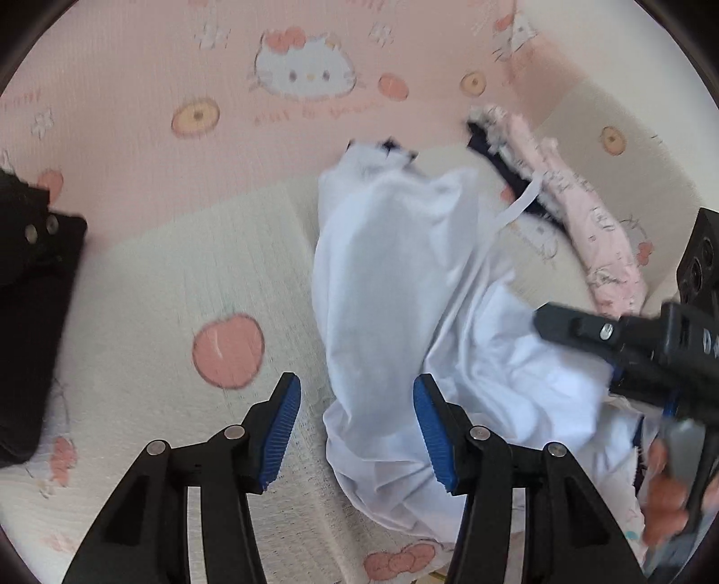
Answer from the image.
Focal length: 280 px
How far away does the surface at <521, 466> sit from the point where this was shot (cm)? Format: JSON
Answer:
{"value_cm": 5.8}
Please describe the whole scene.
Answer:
A crumpled white cloth item lies on a pink and cream cover printed with cartoon cats and fruit. A pink patterned cloth and some dark fabric are bunched at the upper right, and a black object sits at the left edge. Black gripper jaws reach in from the bottom, and another gripper held by a hand is at the right.
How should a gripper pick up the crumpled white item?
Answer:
Pinch a raised fold gently and lift slowly.
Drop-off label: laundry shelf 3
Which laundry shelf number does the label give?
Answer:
Shelf 3
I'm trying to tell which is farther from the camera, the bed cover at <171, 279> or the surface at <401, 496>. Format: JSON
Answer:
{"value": "bed cover at <171, 279>"}
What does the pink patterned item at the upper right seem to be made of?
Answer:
Soft fabric.
